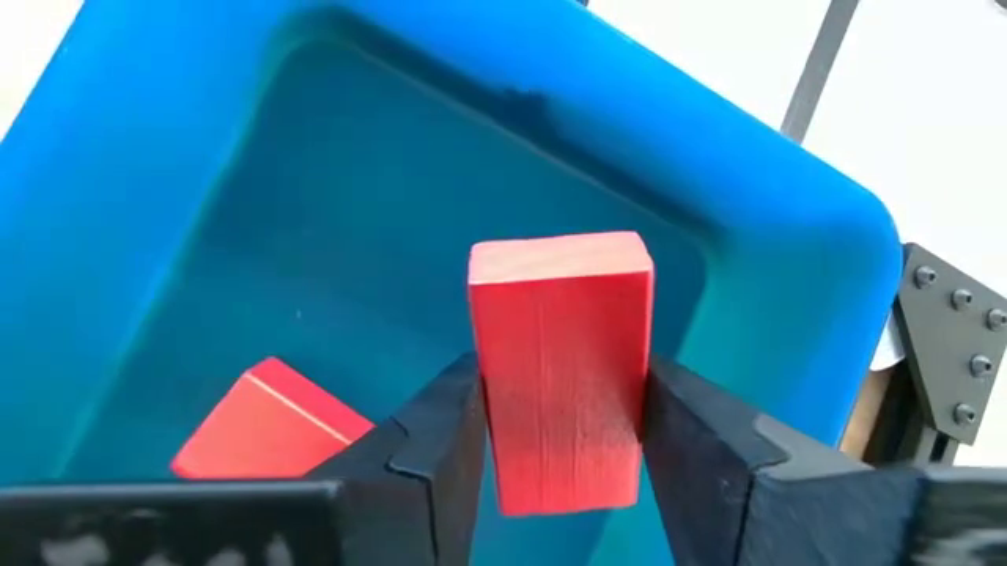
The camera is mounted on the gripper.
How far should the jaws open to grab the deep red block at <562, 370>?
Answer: 3.0 centimetres
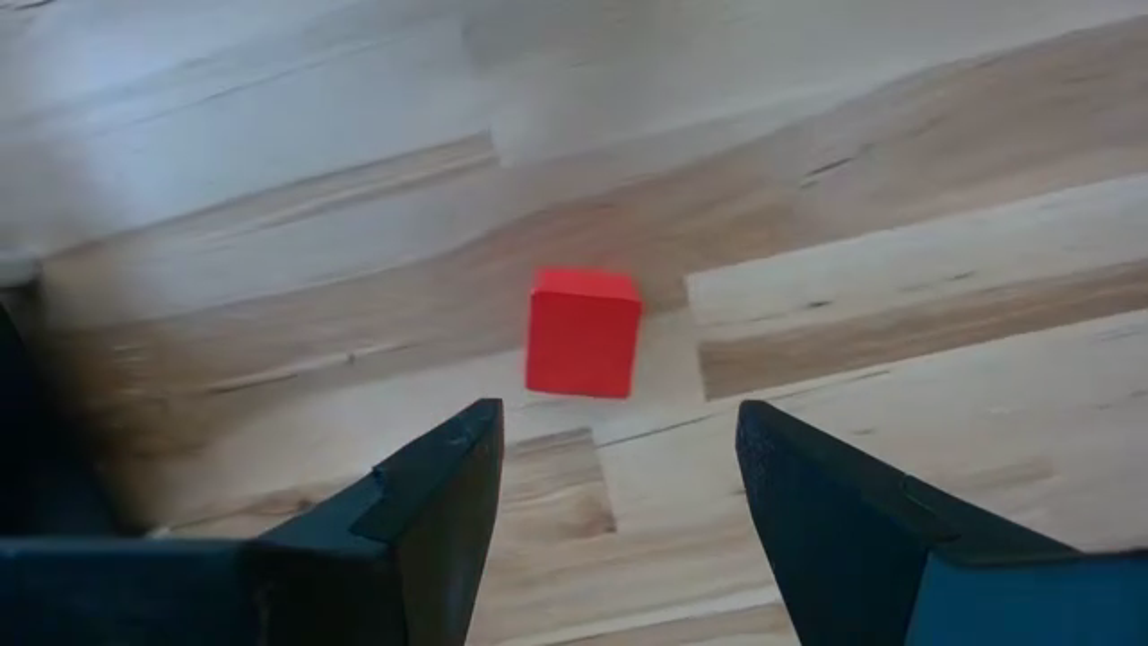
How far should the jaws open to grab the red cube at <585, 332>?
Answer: 2.9 centimetres
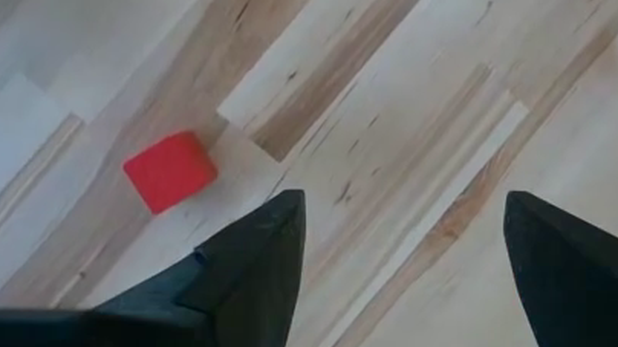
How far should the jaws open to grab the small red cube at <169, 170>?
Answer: 3.6 centimetres
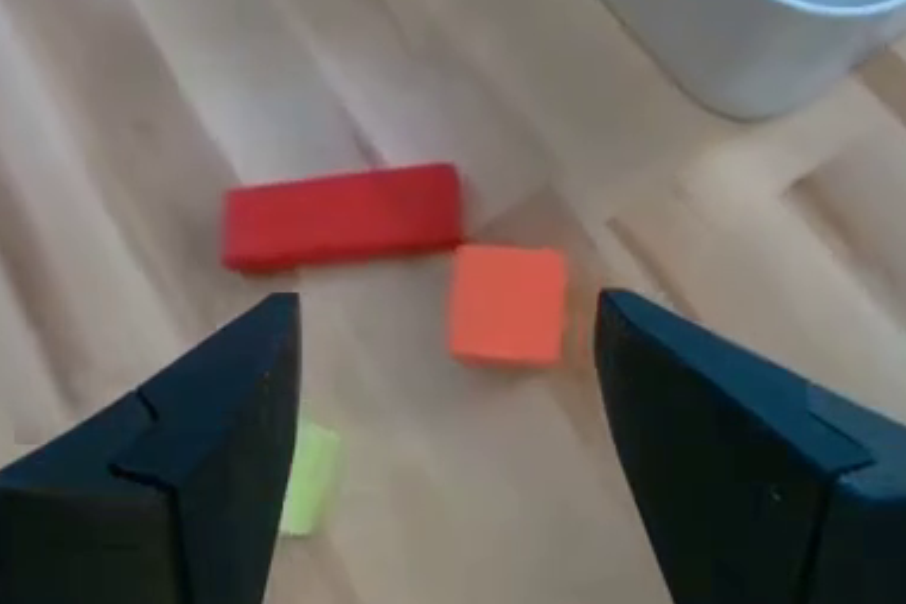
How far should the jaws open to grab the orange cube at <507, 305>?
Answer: 3.1 centimetres
